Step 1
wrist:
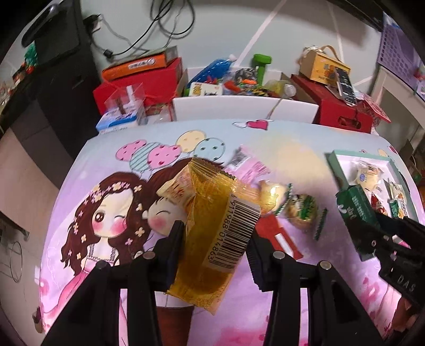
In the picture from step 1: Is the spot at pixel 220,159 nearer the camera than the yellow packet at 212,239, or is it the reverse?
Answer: The yellow packet at 212,239
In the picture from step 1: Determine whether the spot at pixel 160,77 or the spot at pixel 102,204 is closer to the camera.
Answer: The spot at pixel 102,204
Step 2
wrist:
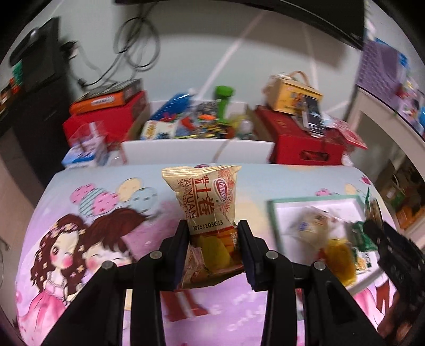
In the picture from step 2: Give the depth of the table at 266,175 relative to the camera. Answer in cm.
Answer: Roughly 38.6 cm
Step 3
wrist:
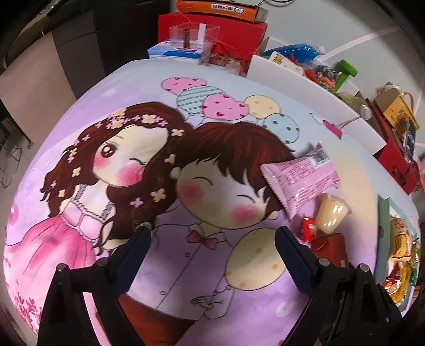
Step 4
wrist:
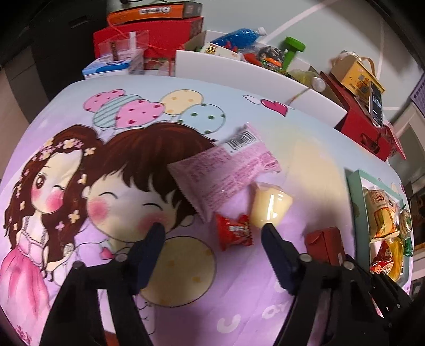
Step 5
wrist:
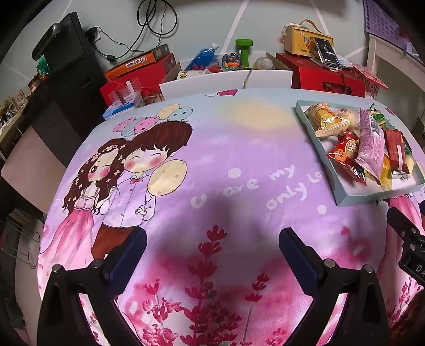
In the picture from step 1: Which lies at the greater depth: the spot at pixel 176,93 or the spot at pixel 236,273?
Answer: The spot at pixel 176,93
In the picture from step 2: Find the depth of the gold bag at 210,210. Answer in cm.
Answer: Roughly 11.1 cm
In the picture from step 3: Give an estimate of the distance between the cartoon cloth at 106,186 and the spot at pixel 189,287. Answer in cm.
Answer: Roughly 12.6 cm
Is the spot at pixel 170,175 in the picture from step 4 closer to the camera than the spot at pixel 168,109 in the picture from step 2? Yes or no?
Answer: Yes
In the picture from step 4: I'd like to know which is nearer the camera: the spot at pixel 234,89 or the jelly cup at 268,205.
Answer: The jelly cup at 268,205
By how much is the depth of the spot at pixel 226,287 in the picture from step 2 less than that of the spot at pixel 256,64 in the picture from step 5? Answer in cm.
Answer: 24.9 cm
